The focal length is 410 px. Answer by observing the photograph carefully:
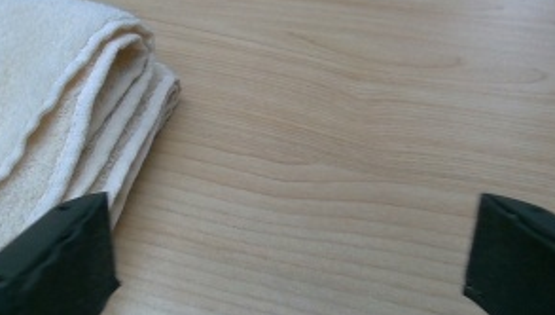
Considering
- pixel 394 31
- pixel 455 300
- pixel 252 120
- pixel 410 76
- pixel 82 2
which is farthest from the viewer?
pixel 394 31

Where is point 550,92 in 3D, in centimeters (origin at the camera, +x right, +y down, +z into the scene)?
(13.6, -3.2, 21.5)

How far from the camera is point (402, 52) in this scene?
0.236 m

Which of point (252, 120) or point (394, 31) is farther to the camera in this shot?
point (394, 31)

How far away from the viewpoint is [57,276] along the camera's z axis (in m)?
0.066

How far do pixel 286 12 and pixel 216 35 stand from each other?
0.157 ft

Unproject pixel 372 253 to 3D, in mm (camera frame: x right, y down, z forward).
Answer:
(35, 36, 155)

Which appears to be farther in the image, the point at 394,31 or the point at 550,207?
the point at 394,31

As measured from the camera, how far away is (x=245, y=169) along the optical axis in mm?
181

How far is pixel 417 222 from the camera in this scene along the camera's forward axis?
0.164 metres

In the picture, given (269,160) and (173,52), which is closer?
(269,160)

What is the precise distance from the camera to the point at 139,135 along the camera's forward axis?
0.166 m

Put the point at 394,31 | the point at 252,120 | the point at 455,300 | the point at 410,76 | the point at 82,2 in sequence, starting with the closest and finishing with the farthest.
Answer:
the point at 455,300 → the point at 82,2 → the point at 252,120 → the point at 410,76 → the point at 394,31

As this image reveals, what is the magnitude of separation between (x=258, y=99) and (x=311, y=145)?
4.0 centimetres

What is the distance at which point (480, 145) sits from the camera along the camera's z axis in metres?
0.191

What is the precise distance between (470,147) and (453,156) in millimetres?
11

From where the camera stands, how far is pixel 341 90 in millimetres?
216

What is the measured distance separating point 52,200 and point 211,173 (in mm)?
67

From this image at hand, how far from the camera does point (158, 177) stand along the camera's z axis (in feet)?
0.585

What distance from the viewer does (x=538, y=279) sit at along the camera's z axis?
7.4 centimetres

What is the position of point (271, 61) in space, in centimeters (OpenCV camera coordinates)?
(-0.4, -5.2, 23.1)

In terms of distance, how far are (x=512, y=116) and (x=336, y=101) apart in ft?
0.273
